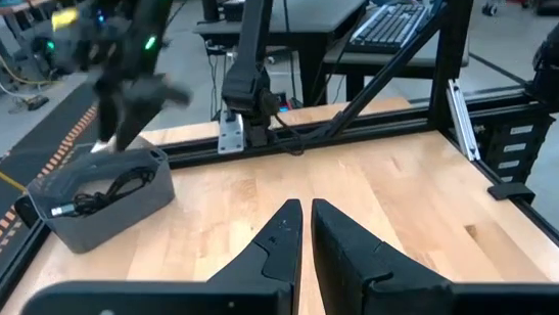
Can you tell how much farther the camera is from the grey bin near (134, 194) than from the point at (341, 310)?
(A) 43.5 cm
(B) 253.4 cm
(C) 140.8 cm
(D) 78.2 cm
A

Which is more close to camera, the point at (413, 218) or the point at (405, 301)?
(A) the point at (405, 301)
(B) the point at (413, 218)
A

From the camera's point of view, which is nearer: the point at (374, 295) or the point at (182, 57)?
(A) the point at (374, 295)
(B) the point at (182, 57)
A

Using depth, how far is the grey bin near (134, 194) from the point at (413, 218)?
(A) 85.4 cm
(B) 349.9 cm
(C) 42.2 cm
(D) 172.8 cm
C

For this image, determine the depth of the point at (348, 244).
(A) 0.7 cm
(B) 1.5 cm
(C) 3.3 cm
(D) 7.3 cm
D

